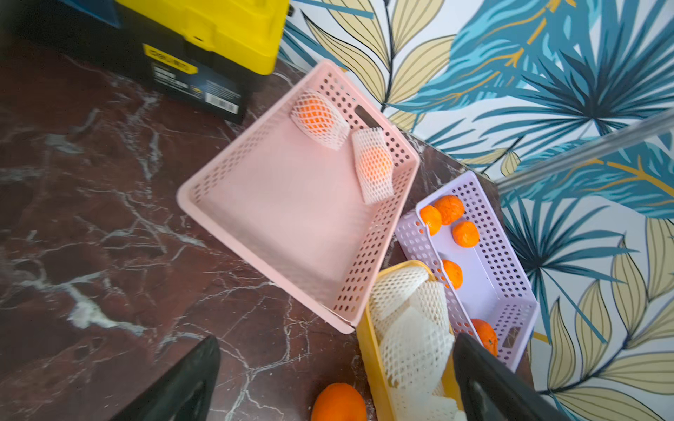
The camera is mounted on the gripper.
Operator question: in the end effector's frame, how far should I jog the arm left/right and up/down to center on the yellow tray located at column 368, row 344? 48 mm to the right, 231 mm down.
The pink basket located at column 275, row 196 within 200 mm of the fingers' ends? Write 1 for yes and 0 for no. 0
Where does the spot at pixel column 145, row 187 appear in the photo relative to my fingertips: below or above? Above.
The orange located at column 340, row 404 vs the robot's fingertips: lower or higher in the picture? Lower.
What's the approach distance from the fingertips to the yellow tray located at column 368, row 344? Approx. 162 mm.
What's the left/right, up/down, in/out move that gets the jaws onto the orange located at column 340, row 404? 6 mm to the right, 255 mm down, 101 mm forward.
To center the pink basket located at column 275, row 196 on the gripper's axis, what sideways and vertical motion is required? 98 mm to the left, 66 mm down.
